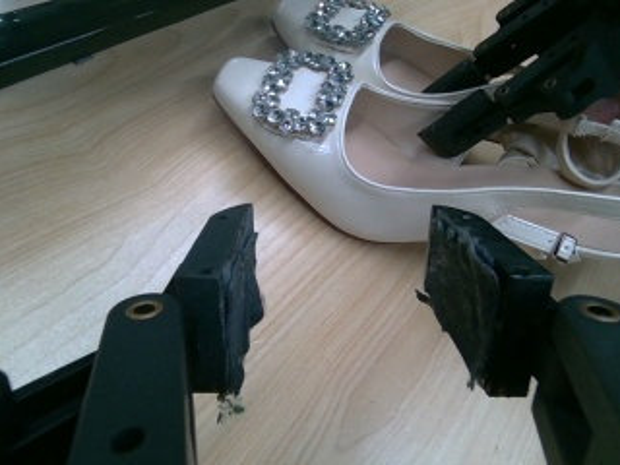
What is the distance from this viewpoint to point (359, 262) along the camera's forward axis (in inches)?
8.93

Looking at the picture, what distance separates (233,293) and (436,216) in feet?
0.170

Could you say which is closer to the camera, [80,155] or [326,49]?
[80,155]

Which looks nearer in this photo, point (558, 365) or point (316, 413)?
point (558, 365)

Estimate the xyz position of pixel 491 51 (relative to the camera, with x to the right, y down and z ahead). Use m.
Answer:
(0.099, -0.099, 0.231)

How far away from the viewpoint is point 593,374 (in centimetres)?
5.8

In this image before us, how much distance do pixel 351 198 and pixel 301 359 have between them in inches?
3.12

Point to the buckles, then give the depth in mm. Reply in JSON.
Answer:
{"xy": [301, 92], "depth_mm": 208}

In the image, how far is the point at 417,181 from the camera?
0.744 feet

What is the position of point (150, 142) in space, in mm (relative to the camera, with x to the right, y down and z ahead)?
(-81, -46, 211)

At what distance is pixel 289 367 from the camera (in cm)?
18.8

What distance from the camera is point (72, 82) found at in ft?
0.687

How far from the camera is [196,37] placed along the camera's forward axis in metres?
0.254

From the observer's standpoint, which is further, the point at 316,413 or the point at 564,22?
the point at 564,22

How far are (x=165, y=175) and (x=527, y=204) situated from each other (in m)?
0.170

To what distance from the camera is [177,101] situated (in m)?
0.229

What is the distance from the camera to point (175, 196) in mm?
203

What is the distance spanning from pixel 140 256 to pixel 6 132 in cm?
8.4
